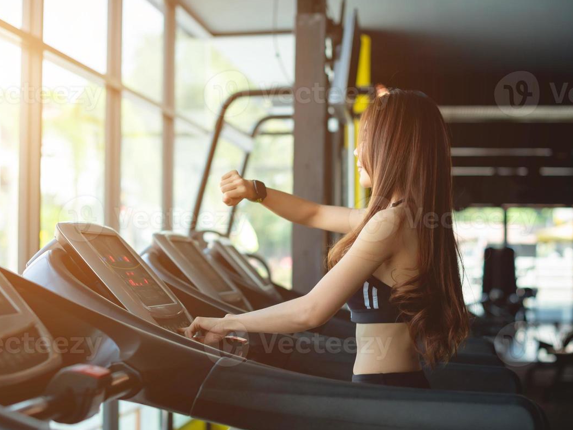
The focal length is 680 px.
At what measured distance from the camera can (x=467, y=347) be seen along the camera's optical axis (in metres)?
2.71

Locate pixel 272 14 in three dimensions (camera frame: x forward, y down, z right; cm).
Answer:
(594, -174, -13)

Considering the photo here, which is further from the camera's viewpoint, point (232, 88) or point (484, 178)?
point (484, 178)

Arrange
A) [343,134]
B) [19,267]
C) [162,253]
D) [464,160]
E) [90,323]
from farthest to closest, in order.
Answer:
[464,160] > [343,134] > [19,267] > [162,253] > [90,323]

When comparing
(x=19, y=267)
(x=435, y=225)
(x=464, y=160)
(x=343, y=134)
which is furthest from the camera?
(x=464, y=160)

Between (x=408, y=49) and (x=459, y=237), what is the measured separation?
208 inches

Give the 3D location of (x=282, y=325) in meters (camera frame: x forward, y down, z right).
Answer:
(1.39, 0.23, -0.01)

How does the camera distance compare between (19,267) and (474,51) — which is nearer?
(19,267)

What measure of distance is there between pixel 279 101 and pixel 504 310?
5.69 m

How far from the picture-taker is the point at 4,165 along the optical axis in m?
3.40

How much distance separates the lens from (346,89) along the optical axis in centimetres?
320

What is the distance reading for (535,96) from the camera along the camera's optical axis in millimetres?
8350

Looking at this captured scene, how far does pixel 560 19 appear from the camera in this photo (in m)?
6.07

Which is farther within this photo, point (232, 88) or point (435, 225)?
point (232, 88)

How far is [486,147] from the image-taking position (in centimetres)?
968

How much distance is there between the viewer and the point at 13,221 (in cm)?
341

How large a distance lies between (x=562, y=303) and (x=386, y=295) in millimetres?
10807

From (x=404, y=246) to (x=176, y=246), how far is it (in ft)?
3.48

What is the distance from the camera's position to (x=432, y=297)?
152cm

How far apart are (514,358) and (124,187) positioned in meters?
6.09

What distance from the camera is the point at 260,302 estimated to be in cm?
277

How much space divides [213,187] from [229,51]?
1428 millimetres

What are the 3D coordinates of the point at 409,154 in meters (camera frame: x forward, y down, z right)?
(1.52, -0.13, 0.27)
